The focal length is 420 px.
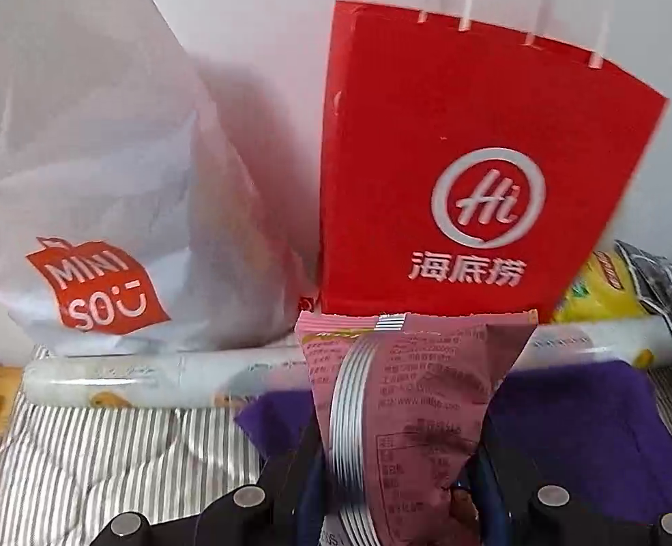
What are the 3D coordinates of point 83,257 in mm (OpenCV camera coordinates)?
(-165, -13, 237)

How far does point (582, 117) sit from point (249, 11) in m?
0.255

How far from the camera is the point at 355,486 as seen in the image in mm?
88

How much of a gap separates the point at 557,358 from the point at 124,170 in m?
0.351

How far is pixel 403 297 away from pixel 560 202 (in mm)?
148

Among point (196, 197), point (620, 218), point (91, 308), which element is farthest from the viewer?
point (620, 218)

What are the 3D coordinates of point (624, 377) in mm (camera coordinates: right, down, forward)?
(266, 94, 314)

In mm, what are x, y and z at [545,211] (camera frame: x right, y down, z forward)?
(156, -49, 288)

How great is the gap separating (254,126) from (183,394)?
22.3 cm

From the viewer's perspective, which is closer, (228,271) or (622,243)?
(228,271)

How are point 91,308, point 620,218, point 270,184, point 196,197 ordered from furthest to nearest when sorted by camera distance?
point 620,218, point 270,184, point 91,308, point 196,197

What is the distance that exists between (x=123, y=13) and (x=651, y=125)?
0.343 m

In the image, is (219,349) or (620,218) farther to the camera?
(620,218)

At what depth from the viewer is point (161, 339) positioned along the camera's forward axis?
0.292 meters

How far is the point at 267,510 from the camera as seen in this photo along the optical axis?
7.1cm

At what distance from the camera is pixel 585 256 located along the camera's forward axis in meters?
0.316

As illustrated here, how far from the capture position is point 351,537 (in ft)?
0.289

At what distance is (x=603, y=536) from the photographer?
0.168 ft

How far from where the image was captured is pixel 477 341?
107 mm

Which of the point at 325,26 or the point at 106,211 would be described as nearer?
the point at 106,211

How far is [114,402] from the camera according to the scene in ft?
0.916

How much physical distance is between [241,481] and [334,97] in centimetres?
26.4

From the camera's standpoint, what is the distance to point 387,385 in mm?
100
